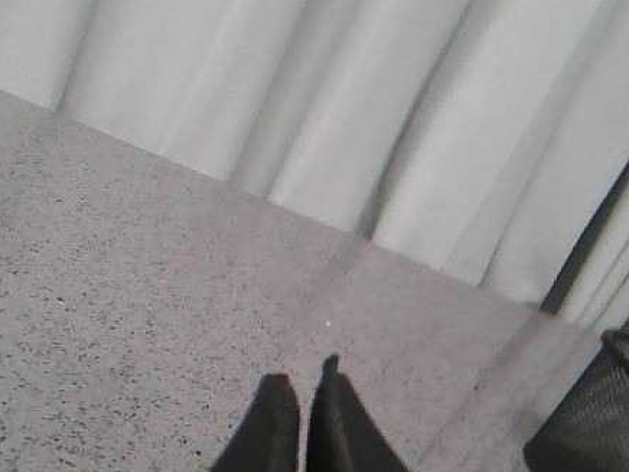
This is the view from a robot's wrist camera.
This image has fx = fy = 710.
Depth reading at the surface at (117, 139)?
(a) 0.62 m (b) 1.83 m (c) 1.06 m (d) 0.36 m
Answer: a
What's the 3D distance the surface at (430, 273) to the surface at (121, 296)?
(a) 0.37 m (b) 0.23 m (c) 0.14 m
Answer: a
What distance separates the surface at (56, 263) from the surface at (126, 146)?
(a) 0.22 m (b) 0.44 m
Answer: a
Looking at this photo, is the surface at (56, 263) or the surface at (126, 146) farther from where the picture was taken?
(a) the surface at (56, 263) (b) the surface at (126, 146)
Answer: b
